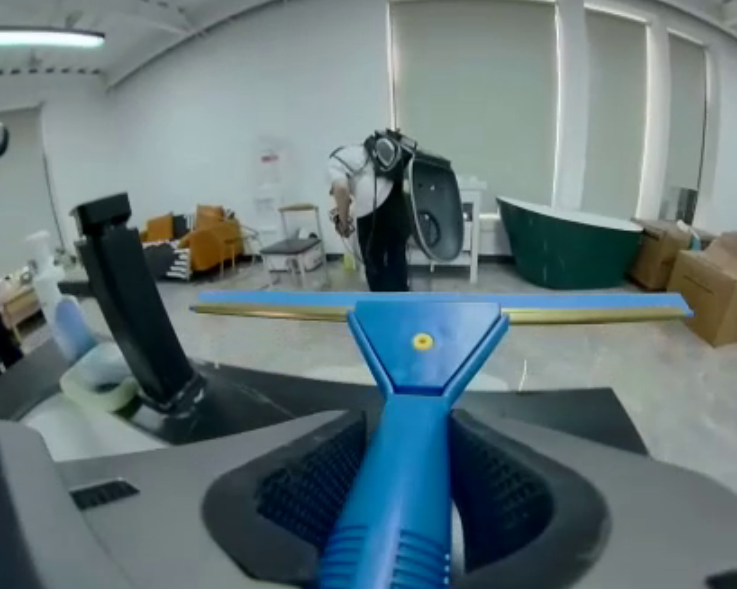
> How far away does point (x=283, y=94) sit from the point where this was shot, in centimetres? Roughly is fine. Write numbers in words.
two hundred sixty-seven centimetres
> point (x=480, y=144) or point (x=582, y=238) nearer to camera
point (x=582, y=238)
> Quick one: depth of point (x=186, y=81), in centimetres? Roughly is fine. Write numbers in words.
two hundred seventy-eight centimetres
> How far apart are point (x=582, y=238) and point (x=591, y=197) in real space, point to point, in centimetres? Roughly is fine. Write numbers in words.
one hundred seventeen centimetres
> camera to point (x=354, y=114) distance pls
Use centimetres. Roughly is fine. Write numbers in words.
two hundred sixty-three centimetres
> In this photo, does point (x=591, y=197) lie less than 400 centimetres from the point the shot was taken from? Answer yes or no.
yes
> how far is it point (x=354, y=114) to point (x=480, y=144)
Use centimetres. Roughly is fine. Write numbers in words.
one hundred forty-two centimetres
